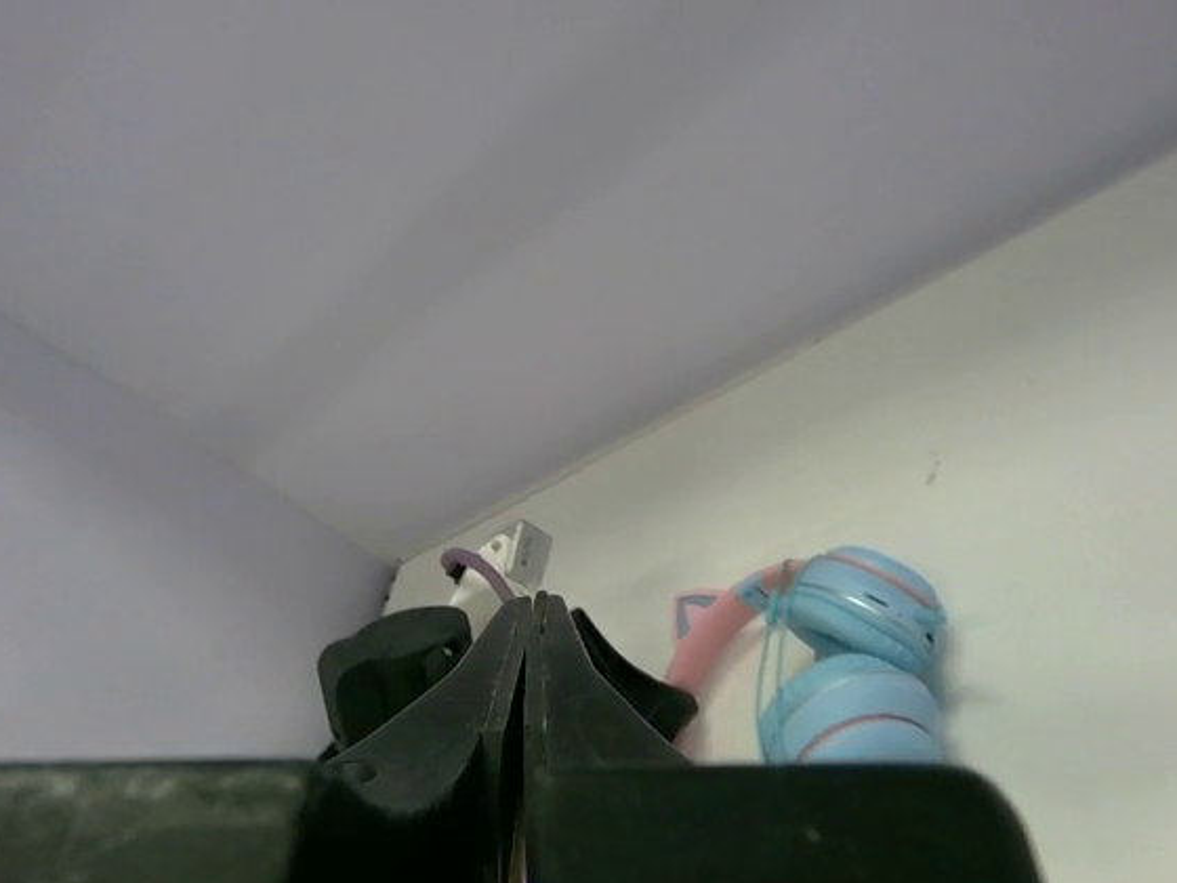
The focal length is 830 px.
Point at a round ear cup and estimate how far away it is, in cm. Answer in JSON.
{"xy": [856, 709], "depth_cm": 37.6}
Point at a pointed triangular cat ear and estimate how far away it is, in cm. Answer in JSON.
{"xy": [692, 604], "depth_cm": 58.8}
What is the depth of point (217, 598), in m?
0.909
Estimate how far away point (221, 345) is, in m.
0.830
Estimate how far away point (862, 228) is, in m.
0.627
